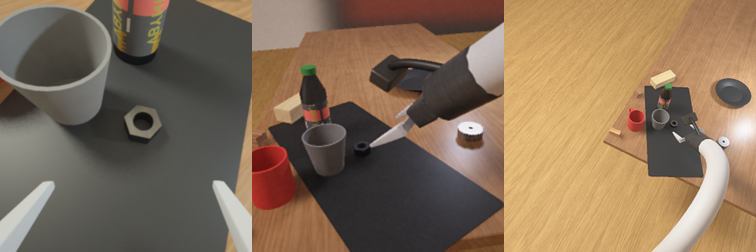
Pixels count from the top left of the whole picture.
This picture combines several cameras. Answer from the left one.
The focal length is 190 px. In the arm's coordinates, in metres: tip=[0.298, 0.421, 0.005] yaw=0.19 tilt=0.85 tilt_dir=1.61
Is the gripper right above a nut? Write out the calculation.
Nut: pixel (146, 116)
Going straight down, the gripper lands at: (126, 197)
Offset right in the picture ≈ 0.017 m
Offset up in the picture ≈ 0.077 m
Picture right, in the arm's axes = (cos(yaw), sin(yaw)) = (cos(0.19), sin(0.19)) = (0.982, 0.189)
Picture up, in the arm's axes = (-sin(yaw), cos(yaw)) = (-0.189, 0.982)
Move = offset right · picture right + offset up · picture up = 0.017 · (0.982, 0.189) + 0.077 · (-0.189, 0.982) = (0.002, 0.079) m
Target = tip + move = (0.298, 0.421) + (0.002, 0.079) = (0.300, 0.500) m
Distance to move = √(0.002² + 0.079²) = 0.079 m
Lined up (within 0.02 m)? 0.079 ≥ 0.02, so no
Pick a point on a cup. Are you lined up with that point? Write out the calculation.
Cup: pixel (53, 59)
Going straight down, the gripper lands at: (126, 197)
Offset right in the picture ≈ -0.075 m
Offset up in the picture ≈ 0.119 m
Picture right, in the arm's axes = (cos(yaw), sin(yaw)) = (cos(0.19), sin(0.19)) = (0.982, 0.189)
Picture up, in the arm's axes = (-sin(yaw), cos(yaw)) = (-0.189, 0.982)
Move = offset right · picture right + offset up · picture up = -0.075 · (0.982, 0.189) + 0.119 · (-0.189, 0.982) = (-0.096, 0.103) m
Target = tip + move = (0.298, 0.421) + (-0.096, 0.103) = (0.202, 0.524) m
Distance to move = √((-0.096)² + 0.103²) = 0.141 m
Lined up (within 0.02 m)? 0.141 ≥ 0.02, so no
